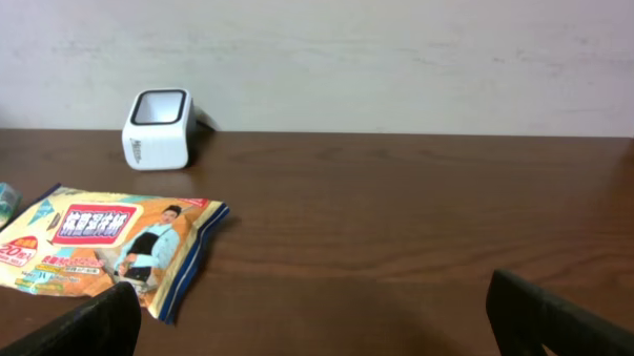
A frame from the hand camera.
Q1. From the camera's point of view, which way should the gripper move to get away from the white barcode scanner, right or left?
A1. Right

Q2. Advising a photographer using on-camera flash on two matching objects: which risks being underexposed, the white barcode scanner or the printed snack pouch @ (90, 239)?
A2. The white barcode scanner

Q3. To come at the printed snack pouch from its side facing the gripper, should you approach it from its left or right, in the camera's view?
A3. Right

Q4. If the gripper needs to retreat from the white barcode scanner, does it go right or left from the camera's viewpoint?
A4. Right

